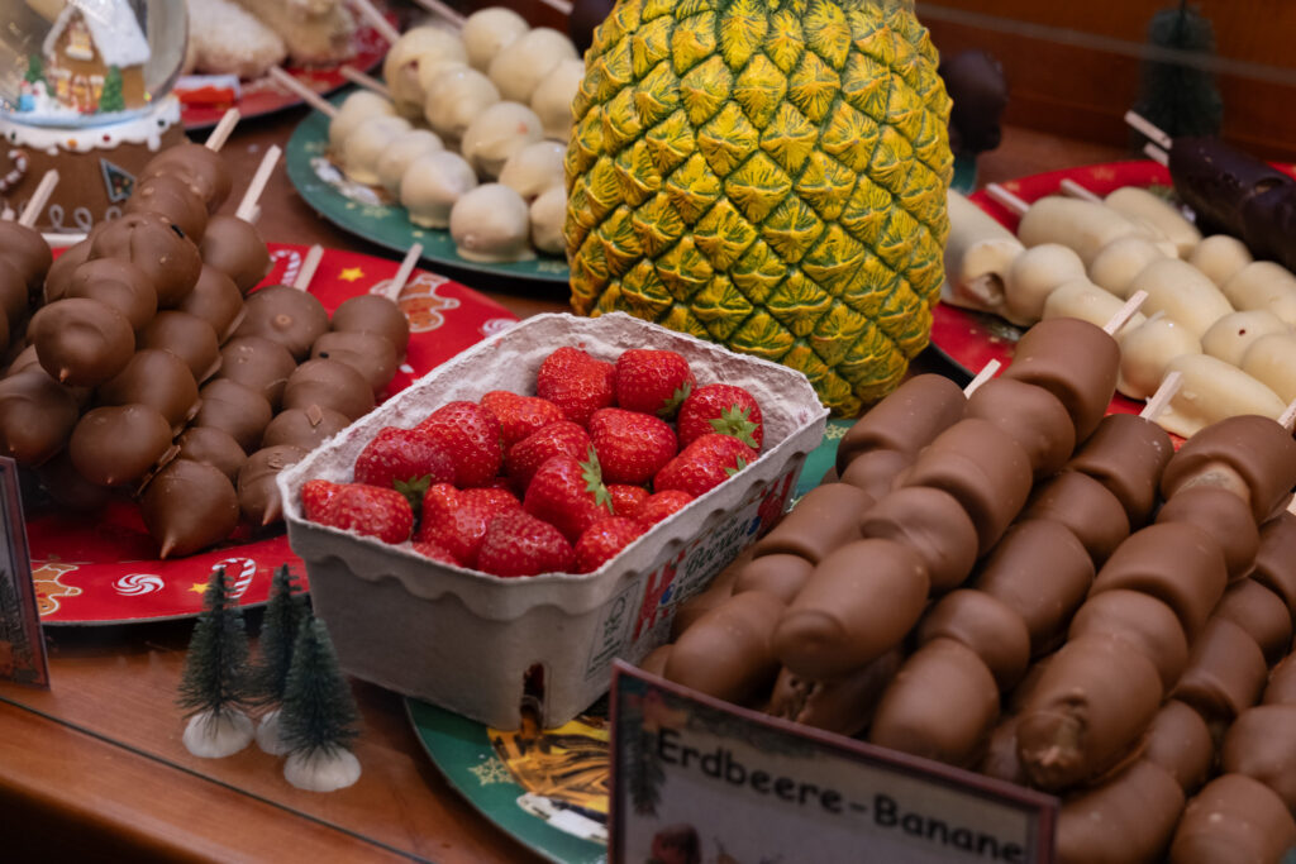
how far away is the red decorative plate located at (175, 586) from the camera in this shot

approx. 71.2 cm

I want to know how far the green mini christmas tree located at (217, 677) is from the camera.

approx. 63.8 cm

depth of the green plate located at (385, 215)

approx. 103.2 cm

From where this photo was taken, how far away is the wooden skewer stick located at (258, 184)?

approx. 90.0 cm

I'm wondering how far the point at (370, 566) is from the point at (313, 62).

approx. 66.7 cm

Tell me the distance from the viewpoint to the cardboard berry punnet located at (539, 612).

approx. 62.7 cm

does the point at (690, 520) sit closer to the lens than the point at (313, 62) does

yep

Is the point at (985, 47) farther from the camera than the point at (370, 566), or is it the other way around?

the point at (985, 47)

